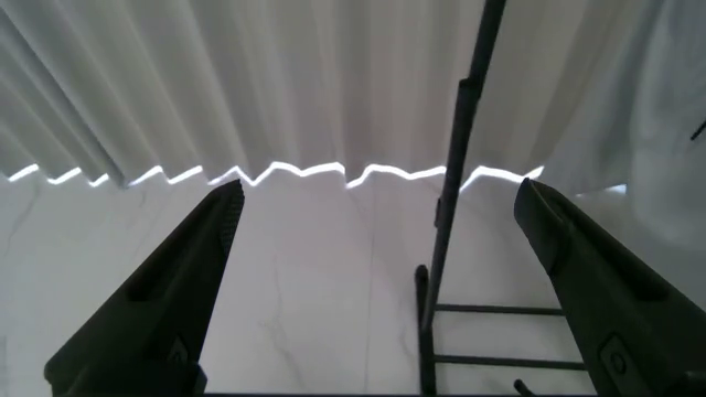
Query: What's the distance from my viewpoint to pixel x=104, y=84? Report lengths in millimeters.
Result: 1137 mm
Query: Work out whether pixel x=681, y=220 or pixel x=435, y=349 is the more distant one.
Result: pixel x=435, y=349
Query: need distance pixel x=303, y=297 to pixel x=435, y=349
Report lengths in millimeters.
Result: 397 mm
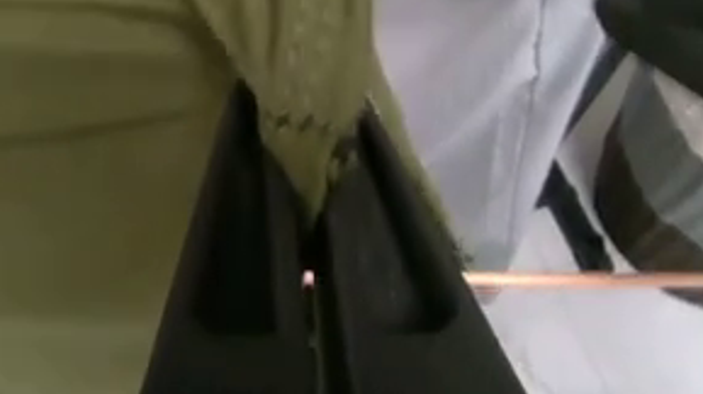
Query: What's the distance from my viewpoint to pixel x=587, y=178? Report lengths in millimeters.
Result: 1309 mm
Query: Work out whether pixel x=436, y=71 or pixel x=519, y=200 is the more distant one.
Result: pixel x=519, y=200
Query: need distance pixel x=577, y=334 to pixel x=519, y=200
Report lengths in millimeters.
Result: 582 mm
